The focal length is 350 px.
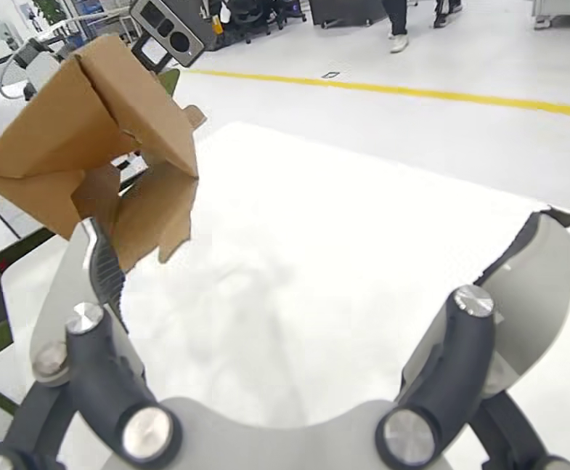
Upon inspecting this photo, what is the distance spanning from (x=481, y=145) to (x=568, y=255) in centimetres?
185.0

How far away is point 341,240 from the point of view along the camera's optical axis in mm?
488

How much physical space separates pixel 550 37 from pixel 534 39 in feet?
0.384

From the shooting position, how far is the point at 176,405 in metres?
0.067

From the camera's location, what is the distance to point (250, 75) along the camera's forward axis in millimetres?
3497

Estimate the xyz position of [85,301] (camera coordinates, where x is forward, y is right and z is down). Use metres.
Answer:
(0.091, -0.051, 0.017)

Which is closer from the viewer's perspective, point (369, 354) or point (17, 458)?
point (17, 458)

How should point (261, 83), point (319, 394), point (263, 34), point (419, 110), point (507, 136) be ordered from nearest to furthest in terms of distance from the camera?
point (319, 394) < point (507, 136) < point (419, 110) < point (261, 83) < point (263, 34)

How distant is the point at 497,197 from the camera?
1.499ft

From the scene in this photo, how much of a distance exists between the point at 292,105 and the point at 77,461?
8.466 feet

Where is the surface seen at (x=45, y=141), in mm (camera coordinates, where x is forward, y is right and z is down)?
(162, -114, -43)

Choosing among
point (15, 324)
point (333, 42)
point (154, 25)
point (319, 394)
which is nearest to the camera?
point (154, 25)

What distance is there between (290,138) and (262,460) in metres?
0.712

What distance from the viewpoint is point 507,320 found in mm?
81

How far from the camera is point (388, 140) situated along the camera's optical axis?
6.249 ft

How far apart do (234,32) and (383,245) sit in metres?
4.880

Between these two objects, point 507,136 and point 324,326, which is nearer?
point 324,326

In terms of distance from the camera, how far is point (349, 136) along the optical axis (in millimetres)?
2065

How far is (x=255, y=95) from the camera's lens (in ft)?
9.932

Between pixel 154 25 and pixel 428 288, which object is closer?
pixel 154 25

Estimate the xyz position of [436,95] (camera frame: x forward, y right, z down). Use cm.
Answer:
(213.1, 94.9, -87.3)

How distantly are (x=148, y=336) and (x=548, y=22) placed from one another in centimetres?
352.2

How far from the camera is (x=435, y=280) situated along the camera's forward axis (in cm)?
40.3
